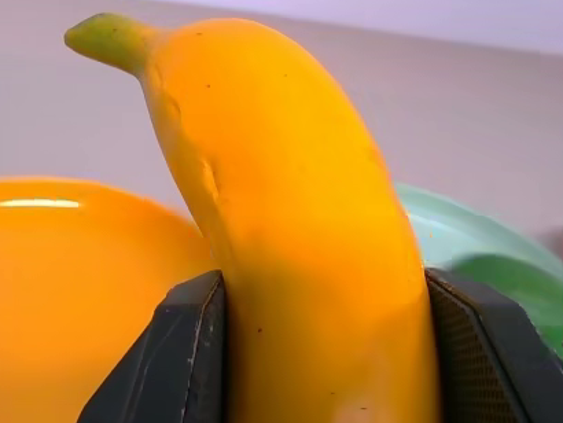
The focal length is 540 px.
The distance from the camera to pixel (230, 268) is 3.5 in.
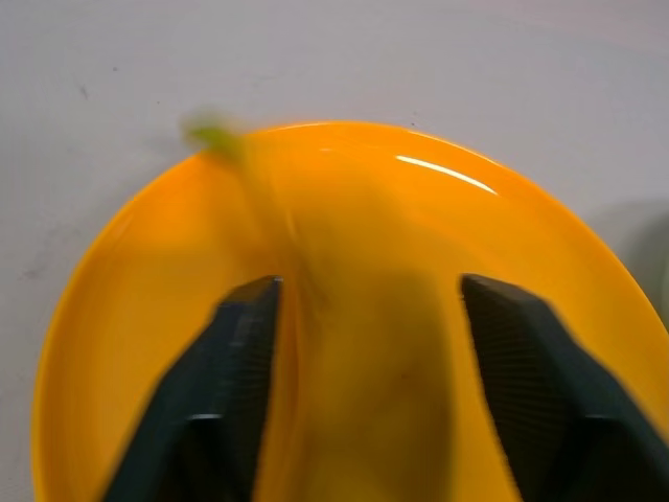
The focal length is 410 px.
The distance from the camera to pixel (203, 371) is 2.5 in.
